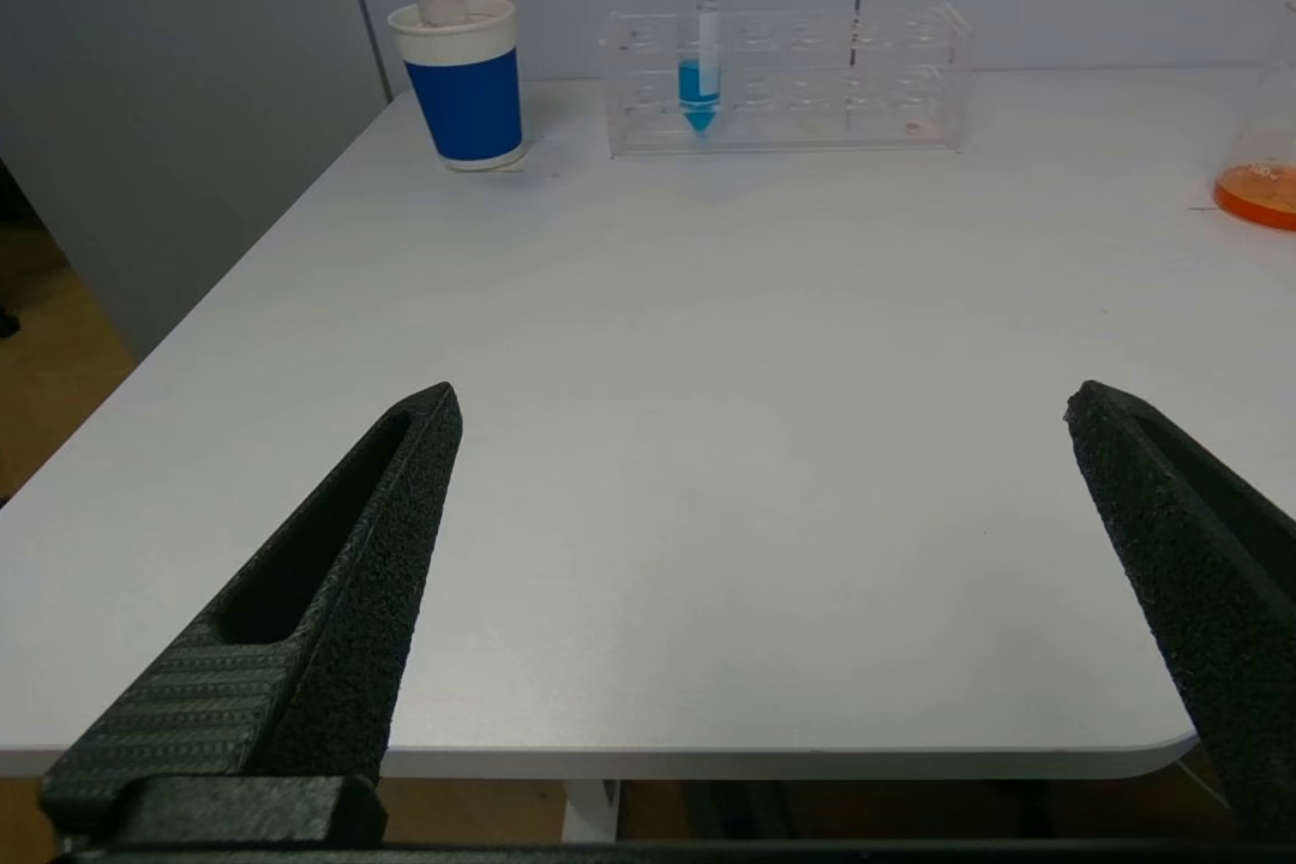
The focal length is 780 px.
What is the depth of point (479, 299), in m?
0.40
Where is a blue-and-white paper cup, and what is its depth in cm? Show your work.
Pixel: (466, 81)
Edge pixels: (412, 88), (518, 81)
Size in pixels = √((518 − 412)² + (88 − 81)²) = 106 px
Actual size ≈ 6.6 cm
Depth = focal length × actual size / size in pixels = 780 × 6.6 / 106 = 48.6 cm
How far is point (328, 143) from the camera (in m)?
0.74
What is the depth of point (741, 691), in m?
0.23
